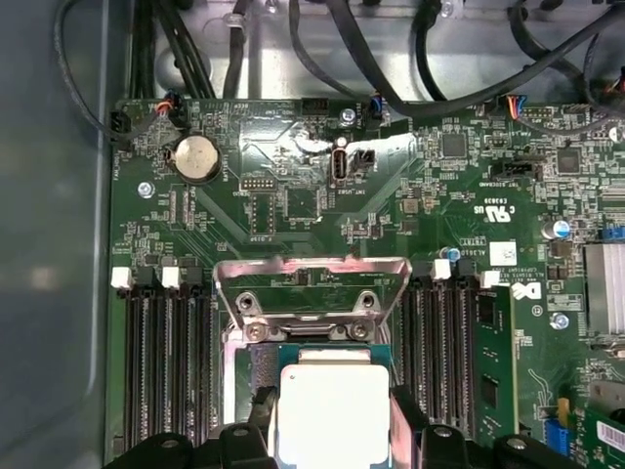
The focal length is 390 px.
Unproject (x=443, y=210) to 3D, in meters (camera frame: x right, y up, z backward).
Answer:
(0.064, 0.014, -0.186)

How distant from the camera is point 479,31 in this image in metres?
0.208

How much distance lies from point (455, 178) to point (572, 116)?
7.0cm

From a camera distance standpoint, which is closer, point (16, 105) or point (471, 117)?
point (16, 105)

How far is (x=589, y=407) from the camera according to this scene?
16.1 cm

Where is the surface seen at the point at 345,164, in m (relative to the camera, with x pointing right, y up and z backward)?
(0.015, 0.034, -0.173)

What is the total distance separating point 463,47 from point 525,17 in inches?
1.60

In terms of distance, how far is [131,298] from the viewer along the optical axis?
16.8 cm

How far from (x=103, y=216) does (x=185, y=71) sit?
82mm

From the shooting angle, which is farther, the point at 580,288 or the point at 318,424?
the point at 580,288

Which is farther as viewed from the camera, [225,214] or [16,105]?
[225,214]

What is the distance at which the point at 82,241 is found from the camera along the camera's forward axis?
0.159 m

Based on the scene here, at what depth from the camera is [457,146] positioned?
0.188m

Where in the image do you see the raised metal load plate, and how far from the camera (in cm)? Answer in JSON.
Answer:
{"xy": [312, 278], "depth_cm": 18.0}

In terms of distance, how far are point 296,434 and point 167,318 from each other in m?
0.075

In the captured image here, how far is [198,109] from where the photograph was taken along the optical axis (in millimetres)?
184

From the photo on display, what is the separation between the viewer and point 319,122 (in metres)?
0.186

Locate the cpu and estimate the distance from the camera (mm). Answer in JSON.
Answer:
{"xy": [333, 410], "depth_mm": 149}

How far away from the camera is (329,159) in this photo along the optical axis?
0.605 feet
